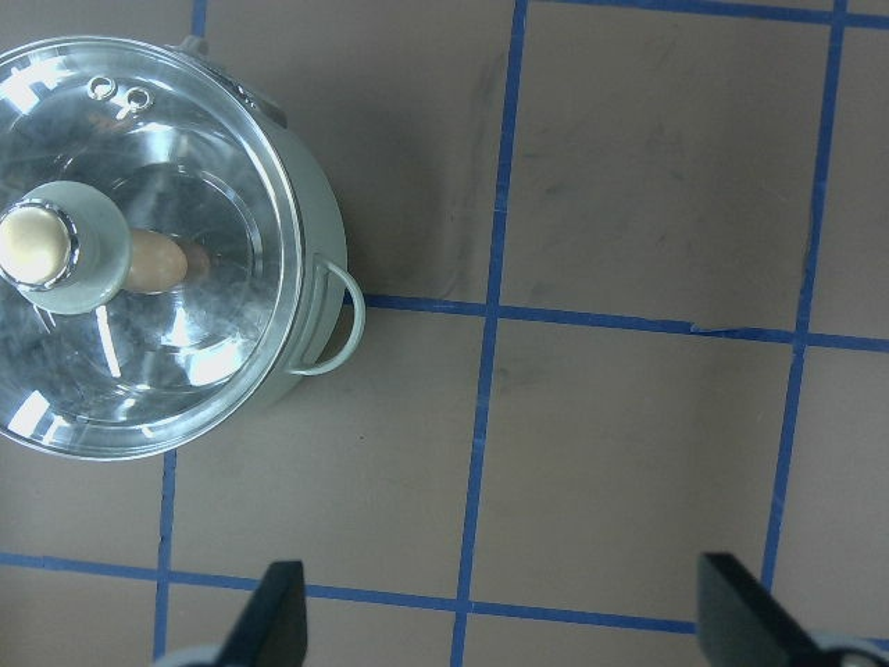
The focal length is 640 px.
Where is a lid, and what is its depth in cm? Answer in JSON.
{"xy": [121, 125], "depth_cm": 41.4}
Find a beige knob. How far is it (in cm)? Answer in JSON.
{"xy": [35, 243], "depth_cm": 30.3}
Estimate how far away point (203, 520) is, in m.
0.51
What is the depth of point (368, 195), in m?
0.49
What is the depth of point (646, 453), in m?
0.50
